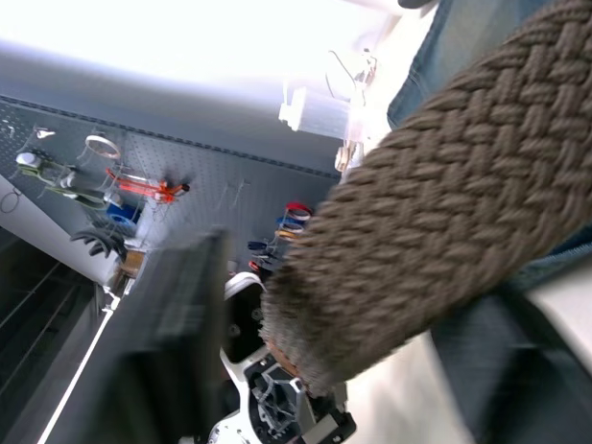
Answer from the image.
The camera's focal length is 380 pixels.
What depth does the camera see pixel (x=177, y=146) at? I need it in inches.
Somewhere near 40.4 inches.
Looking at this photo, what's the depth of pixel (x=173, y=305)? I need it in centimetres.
About 6.2 centimetres from the camera.
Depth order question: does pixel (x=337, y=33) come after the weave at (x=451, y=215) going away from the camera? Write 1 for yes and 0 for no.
1
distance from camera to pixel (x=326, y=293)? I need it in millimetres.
Pixel (x=326, y=293) sits about 75 millimetres away.
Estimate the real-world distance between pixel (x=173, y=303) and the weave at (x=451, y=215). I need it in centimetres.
roughly 4.9 centimetres
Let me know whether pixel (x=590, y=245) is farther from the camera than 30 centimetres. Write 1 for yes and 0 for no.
0
